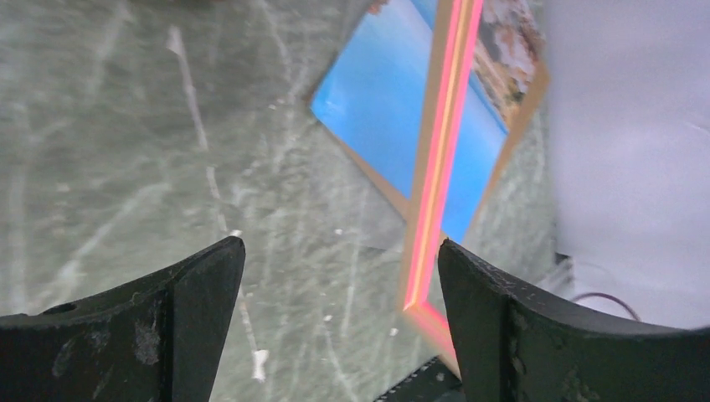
Question: Is the gap between the camera and the surface at (362,360) smaller than 30 centimetres? Yes or no?
Answer: no

Question: Say how far the surface at (185,304) is from the surface at (627,213). (in cm) Leave out the unit.
Answer: 76.2

Question: How far apart, point to point, are the surface at (362,360) and the surface at (506,212) (cm)? Leave out the unit.
Answer: 33.6

Question: The surface at (506,212) or the surface at (149,30): which one is nearer the camera?
Answer: surface at (149,30)

